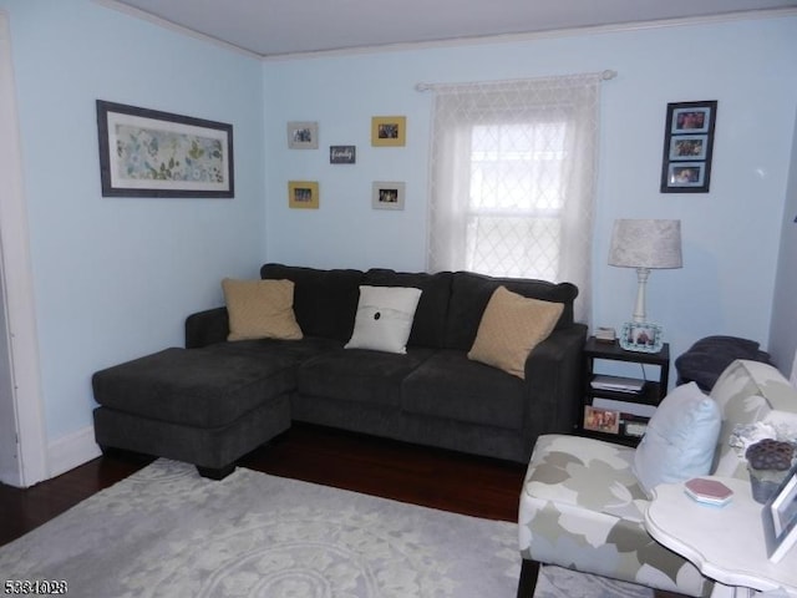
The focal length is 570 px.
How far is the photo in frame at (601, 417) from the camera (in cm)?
322.3
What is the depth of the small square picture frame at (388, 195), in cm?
402.0
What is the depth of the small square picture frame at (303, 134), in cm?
419.5
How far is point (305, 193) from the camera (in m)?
4.270
